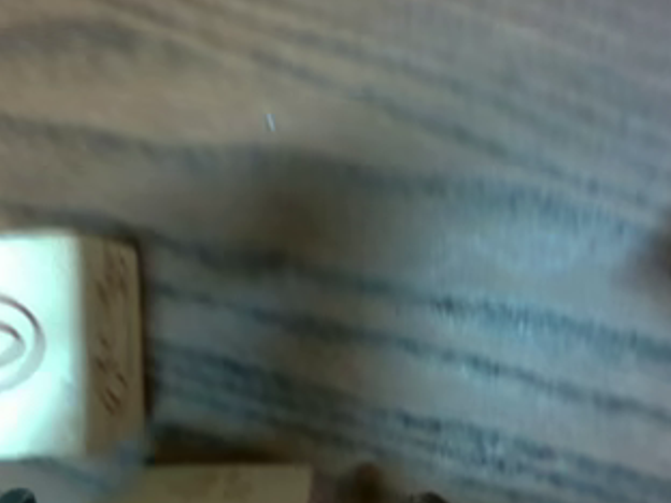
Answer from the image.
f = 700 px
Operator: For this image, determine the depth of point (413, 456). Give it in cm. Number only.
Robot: 11.6
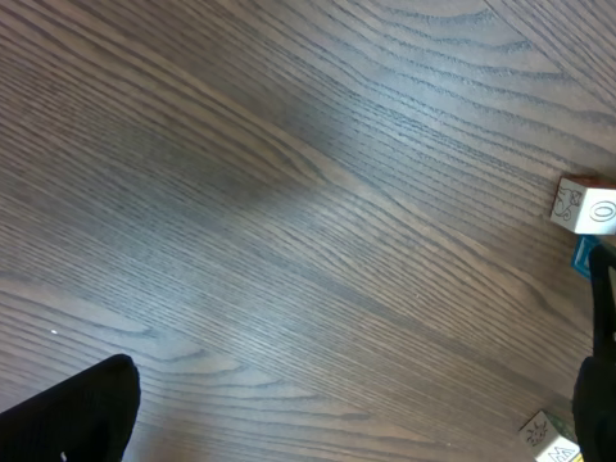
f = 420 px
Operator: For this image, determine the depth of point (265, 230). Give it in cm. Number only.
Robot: 27.2
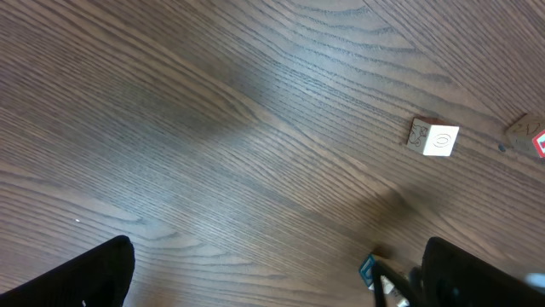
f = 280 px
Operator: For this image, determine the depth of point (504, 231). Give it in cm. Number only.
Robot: 36.4
